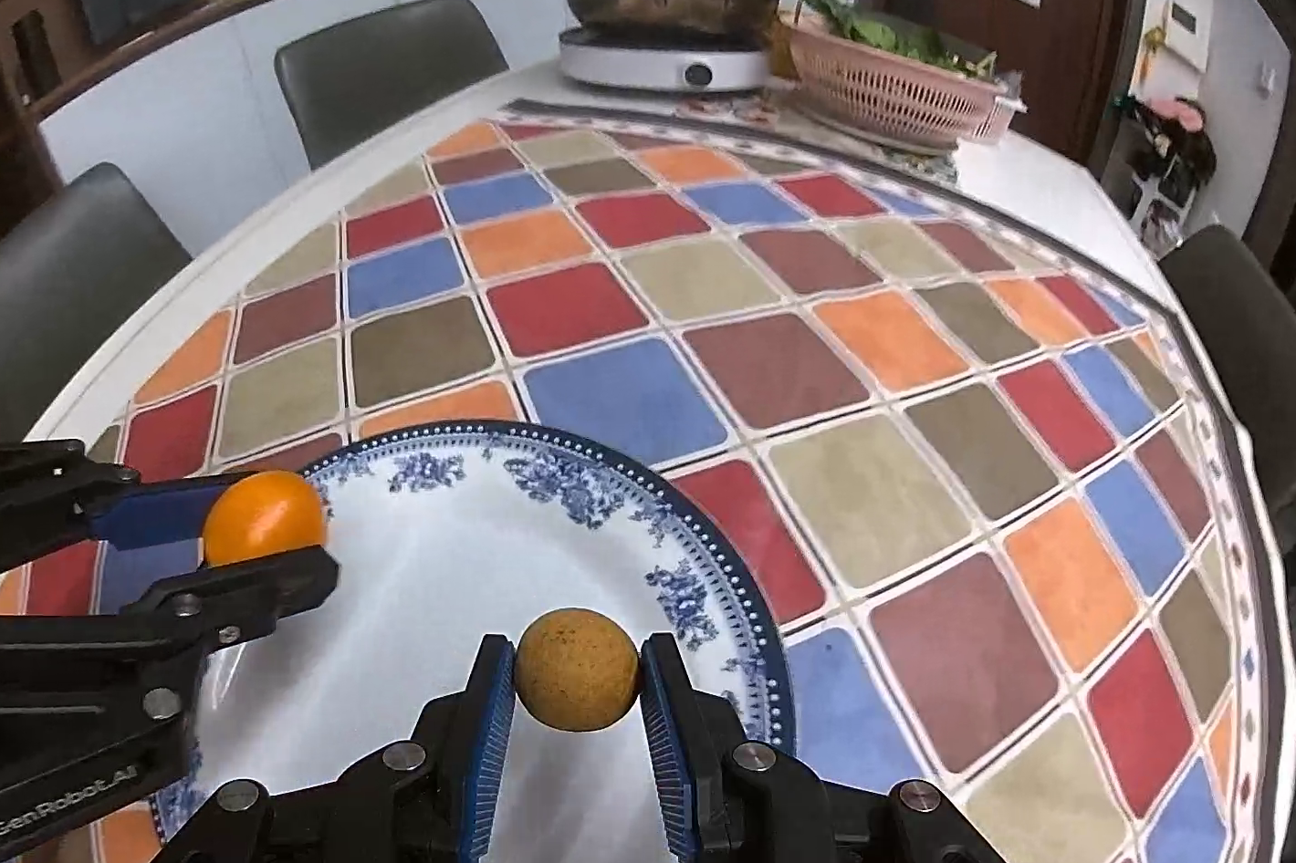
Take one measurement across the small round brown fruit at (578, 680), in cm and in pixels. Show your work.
Actual size ~ 2.6 cm
Endpoints: (578, 608), (578, 733)
Size in pixels = 733 - 608 = 125 px
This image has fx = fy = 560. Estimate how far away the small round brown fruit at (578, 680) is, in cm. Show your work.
Distance from the camera = focal length * actual size / size in pixels = 560 * 2.6 / 125 = 11.6 cm
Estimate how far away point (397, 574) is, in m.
0.189
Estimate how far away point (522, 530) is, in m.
0.193
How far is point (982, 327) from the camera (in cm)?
25.4
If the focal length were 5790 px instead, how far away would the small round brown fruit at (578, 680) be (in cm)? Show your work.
Distance from the camera = focal length * actual size / size in pixels = 5790 * 2.6 / 125 = 120.4 cm
